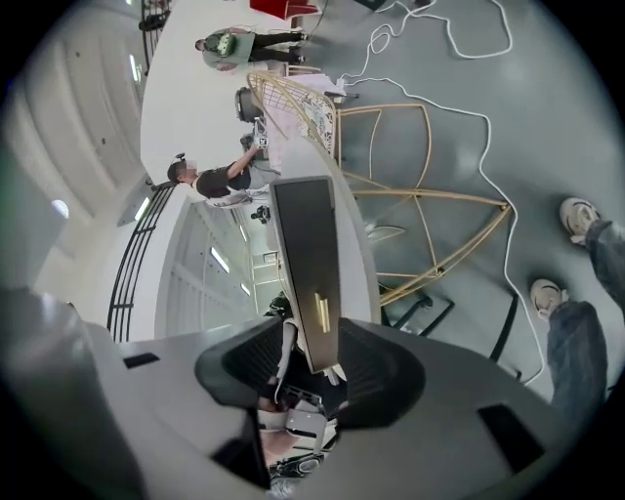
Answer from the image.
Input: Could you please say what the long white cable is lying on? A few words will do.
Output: On the grey floor
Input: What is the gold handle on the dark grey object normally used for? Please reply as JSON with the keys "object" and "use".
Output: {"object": "gold handle", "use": "gripping and pulling something open"}
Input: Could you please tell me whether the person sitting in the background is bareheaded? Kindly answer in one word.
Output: No
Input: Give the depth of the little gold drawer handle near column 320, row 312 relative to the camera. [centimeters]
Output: 13.7 cm
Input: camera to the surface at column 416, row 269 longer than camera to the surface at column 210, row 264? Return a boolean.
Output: False
